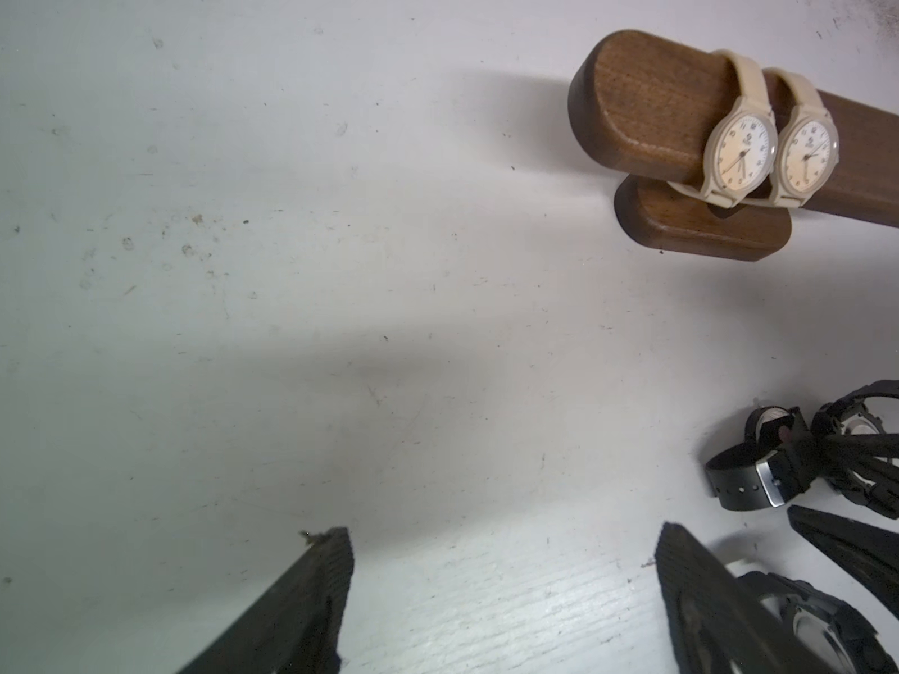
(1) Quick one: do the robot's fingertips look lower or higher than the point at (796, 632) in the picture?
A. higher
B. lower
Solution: A.
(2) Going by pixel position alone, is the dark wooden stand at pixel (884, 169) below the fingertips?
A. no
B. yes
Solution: A.
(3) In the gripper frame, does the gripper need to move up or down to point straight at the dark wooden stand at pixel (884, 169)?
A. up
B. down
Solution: A.
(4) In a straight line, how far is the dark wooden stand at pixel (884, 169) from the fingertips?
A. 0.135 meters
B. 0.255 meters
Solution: B.
